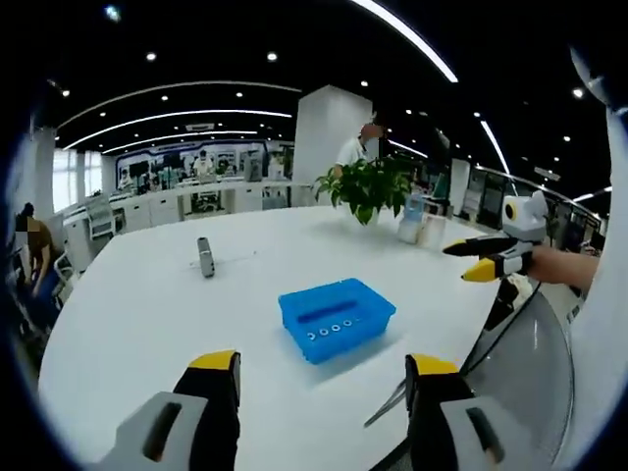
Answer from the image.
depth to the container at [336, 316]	14.6 in
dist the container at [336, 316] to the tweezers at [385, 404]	7.5 in
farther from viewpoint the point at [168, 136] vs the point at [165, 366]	the point at [168, 136]
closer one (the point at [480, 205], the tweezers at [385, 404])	the tweezers at [385, 404]
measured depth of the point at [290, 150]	187.5 in
